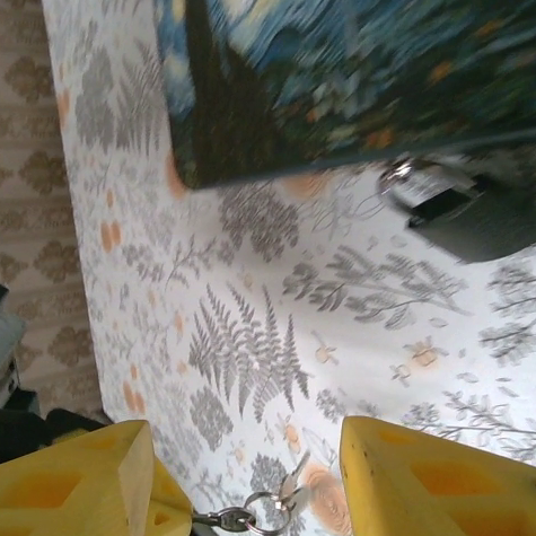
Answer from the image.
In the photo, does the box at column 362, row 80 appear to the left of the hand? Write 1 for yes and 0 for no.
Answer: 0
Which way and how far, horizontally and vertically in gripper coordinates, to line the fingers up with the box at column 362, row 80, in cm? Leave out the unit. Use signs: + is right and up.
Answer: (2.6, 6.9)
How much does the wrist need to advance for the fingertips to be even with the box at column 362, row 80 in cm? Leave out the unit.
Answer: 3.8
